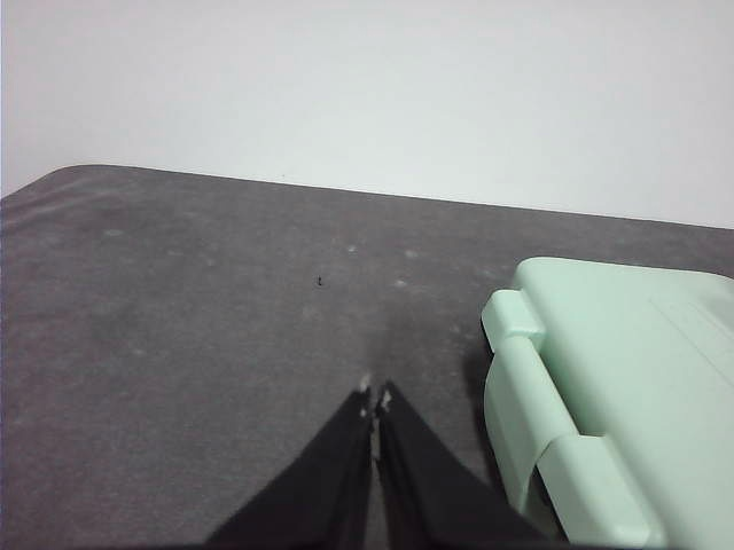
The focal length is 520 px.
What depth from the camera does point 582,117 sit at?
26.82 inches

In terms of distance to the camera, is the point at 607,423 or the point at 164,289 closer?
the point at 607,423

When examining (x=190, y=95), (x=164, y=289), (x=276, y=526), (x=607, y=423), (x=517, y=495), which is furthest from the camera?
(x=190, y=95)

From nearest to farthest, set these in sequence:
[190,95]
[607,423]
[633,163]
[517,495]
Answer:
[607,423], [517,495], [190,95], [633,163]

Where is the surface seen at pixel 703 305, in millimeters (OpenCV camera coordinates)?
(197, 18, 315)

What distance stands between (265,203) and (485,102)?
307 millimetres

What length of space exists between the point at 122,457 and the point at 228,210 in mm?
371

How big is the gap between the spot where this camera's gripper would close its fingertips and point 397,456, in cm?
3.7

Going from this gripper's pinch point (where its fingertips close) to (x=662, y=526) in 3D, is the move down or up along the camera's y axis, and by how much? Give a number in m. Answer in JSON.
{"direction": "down", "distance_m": 0.054}

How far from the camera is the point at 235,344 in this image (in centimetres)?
37.3

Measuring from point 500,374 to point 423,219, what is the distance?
390 millimetres

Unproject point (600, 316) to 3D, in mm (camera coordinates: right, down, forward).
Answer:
(124, 23, 290)

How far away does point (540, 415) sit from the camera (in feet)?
0.77

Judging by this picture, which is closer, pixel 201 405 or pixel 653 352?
pixel 653 352

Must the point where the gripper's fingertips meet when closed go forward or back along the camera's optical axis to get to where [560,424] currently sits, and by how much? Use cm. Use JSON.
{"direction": "forward", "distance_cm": 10.2}

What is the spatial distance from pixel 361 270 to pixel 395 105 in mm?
271

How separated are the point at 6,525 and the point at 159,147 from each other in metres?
0.54

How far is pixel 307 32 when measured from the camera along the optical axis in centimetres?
62.1

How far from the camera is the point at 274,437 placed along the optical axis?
300 mm

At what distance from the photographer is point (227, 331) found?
0.39 m

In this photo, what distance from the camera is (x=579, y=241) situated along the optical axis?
644mm

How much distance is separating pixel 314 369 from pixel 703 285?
0.26 m

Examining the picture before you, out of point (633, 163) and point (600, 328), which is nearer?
point (600, 328)

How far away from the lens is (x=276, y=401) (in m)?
0.33

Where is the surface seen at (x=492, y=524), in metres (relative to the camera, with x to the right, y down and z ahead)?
(0.015, 0.033, 0.069)

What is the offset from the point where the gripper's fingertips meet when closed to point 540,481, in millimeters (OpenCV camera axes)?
(70, 59, 103)

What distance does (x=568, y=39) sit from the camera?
24.98 inches
